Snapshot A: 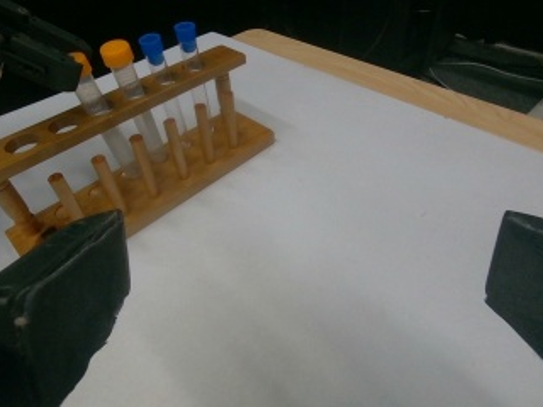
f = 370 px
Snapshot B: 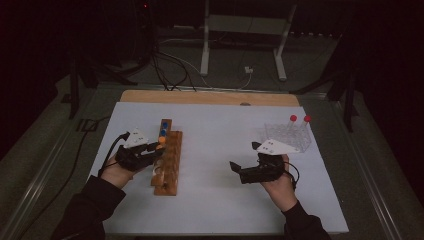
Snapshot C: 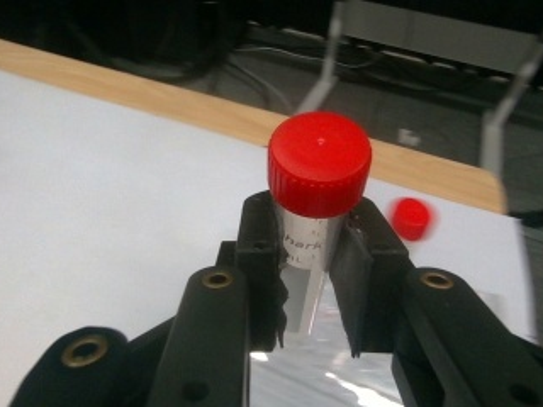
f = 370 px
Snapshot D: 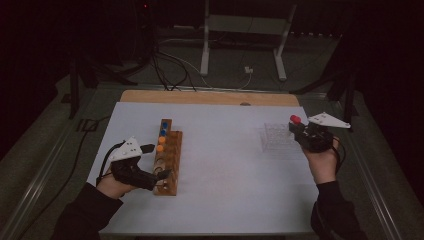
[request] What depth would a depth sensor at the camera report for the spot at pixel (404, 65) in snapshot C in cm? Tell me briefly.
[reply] Somewhere near 193.6cm.
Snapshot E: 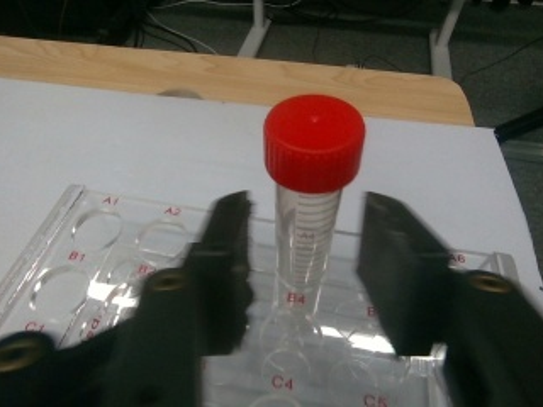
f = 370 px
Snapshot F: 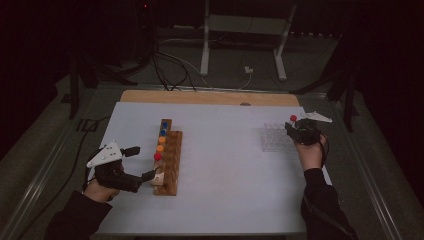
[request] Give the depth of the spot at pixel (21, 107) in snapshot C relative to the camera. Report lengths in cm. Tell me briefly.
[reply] 42.8cm, roughly.
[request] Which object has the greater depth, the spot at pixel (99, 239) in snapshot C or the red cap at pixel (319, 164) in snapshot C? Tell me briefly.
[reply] The spot at pixel (99, 239) in snapshot C, by depth.
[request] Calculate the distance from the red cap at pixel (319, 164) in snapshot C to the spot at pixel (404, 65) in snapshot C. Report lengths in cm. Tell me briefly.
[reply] Roughly 212.6cm.
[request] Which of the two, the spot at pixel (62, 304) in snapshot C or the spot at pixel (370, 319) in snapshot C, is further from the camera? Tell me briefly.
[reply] Probably the spot at pixel (62, 304) in snapshot C.
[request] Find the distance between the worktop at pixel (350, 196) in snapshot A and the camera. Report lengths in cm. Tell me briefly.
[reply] Roughly 32.1cm.
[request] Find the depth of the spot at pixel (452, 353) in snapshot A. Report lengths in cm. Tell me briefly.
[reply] Around 22.2cm.
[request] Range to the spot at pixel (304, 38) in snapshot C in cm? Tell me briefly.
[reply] Approximately 209.6cm.
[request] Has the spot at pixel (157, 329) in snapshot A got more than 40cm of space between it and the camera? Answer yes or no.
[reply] No
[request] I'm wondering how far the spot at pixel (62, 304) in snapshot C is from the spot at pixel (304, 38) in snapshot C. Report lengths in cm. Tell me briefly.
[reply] Close to 212.2cm.
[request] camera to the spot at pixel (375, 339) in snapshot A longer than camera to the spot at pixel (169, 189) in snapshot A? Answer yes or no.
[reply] No
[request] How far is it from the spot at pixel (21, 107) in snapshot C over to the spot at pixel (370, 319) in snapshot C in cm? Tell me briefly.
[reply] About 49.0cm apart.
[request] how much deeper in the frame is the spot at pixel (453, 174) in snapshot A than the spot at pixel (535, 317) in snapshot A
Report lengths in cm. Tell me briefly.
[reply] My estimate is 26.1cm.
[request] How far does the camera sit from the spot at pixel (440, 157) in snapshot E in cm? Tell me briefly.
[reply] Its depth is about 24.8cm.
